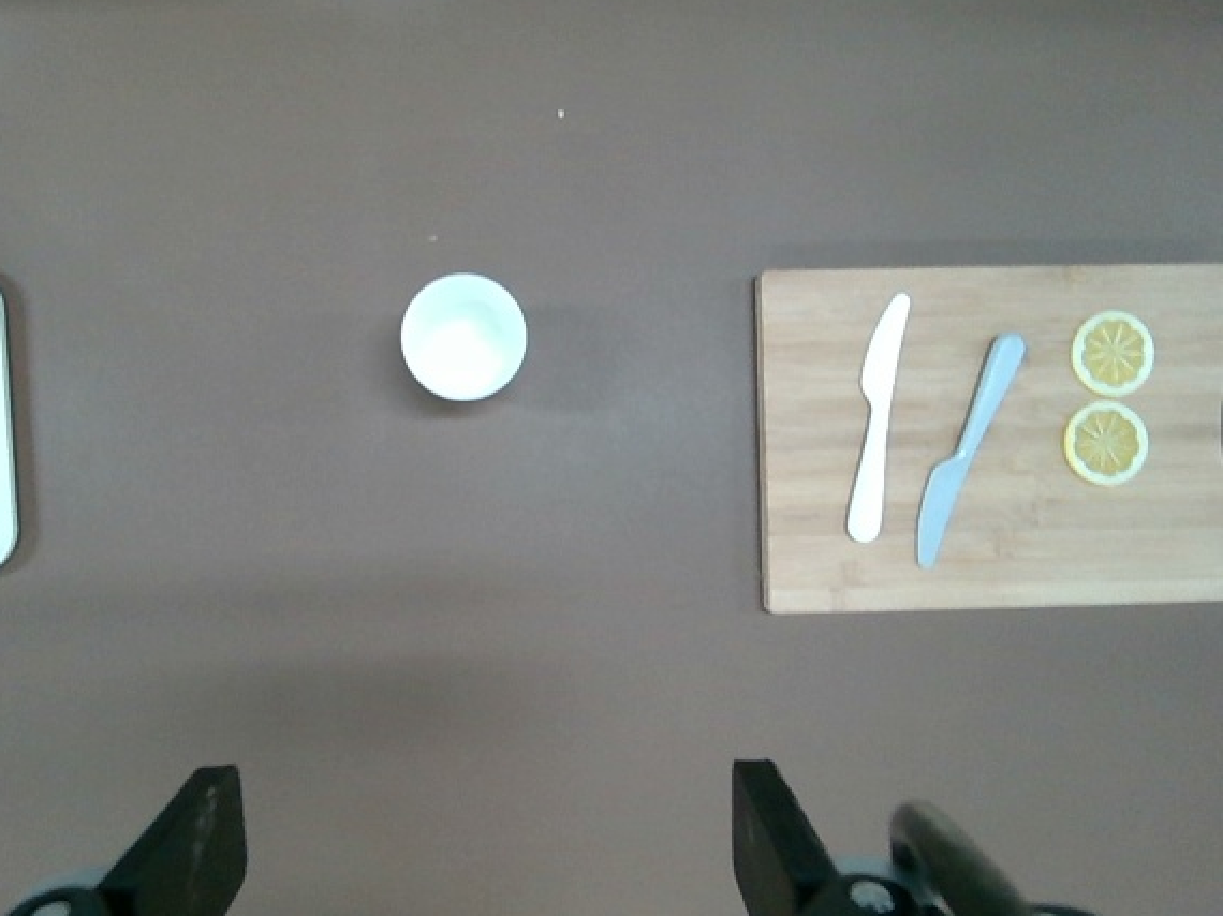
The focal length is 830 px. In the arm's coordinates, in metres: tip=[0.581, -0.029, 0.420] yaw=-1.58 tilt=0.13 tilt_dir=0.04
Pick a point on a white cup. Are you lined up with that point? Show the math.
White cup: at (462, 324)
Going straight down, the gripper lands at: (524, 567)
Gap right in the picture ≈ -0.039 m
Gap up in the picture ≈ 0.164 m
Picture right, in the arm's axes = (cos(yaw), sin(yaw)) = (cos(-1.58), sin(-1.58)) = (-0.009, -1.000)
Picture up, in the arm's axes = (-sin(yaw), cos(yaw)) = (1.000, -0.009)
Move = gap right * picture right + gap up * picture up = -0.039 * (-0.009, -1.000) + 0.164 * (1.000, -0.009) = (0.164, 0.038) m
Goal = tip + move = (0.581, -0.029) + (0.164, 0.038) = (0.745, 0.009) m
Length of the move = sqrt(0.164^2 + 0.038^2) = 0.168 m
Lined up (within 0.02 m)? 0.168 >= 0.02, so no
